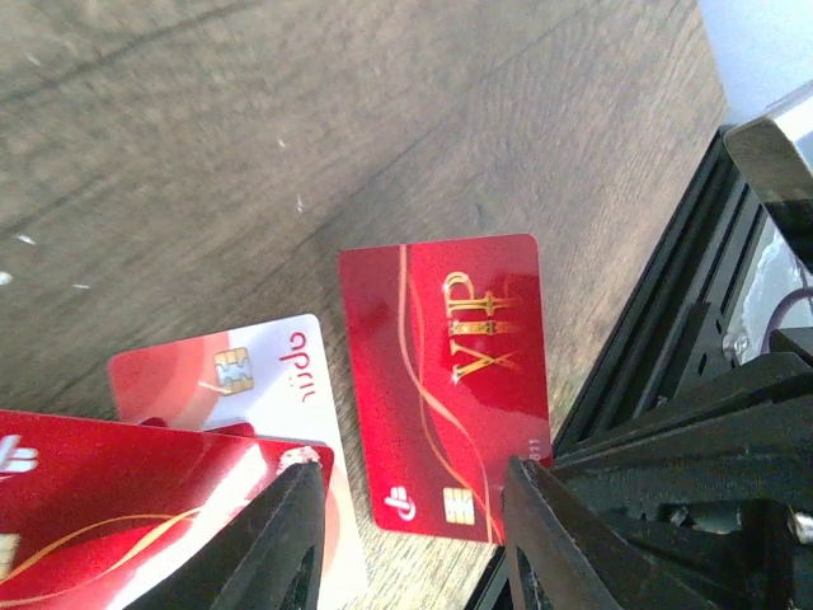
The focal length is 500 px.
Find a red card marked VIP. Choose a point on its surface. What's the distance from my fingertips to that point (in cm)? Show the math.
Where the fingertips would meet: at (414, 490), depth ≈ 9.5 cm
Red card marked VIP: at (445, 381), depth ≈ 13.2 cm
Forward = object depth − fingertip depth = 13.2 − 9.5 = 3.7 cm
Right of the fingertips ≈ 0.8 cm
Down from the fingertips ≈ -1.5 cm
Distance = √(forward² + right² + down²) = √(3.7² + 0.8² + (-1.5)²) = 4.1 cm
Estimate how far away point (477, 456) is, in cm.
13.4
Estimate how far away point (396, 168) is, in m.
0.165
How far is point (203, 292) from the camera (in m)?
0.124
